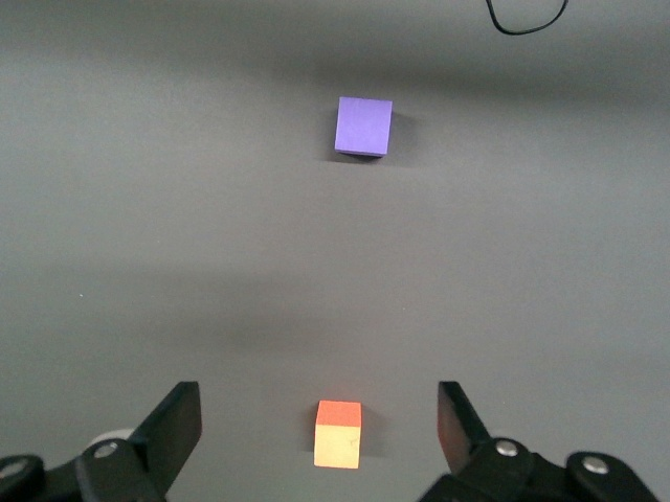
viewer distance to the orange block @ 337,435: 533 millimeters.
range to the purple block @ 362,126: 467 millimeters.
camera range to the surface at 195,173: 544 millimeters.
